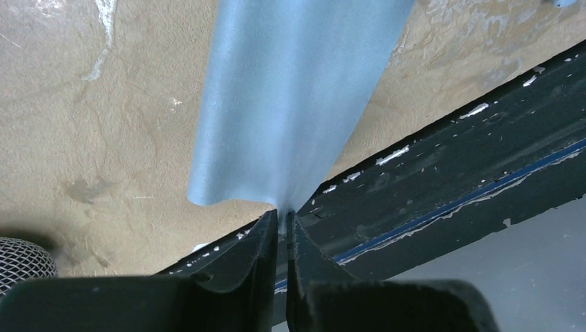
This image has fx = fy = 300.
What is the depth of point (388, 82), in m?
0.128
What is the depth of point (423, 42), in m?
0.118
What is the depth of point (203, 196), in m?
0.146
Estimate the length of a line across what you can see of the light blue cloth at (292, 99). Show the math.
Real size ≈ 6.8 cm
Edge pixels: (204, 86), (362, 111)
Size in the image = √((362 − 204)² + (111 − 86)²) = 160 px
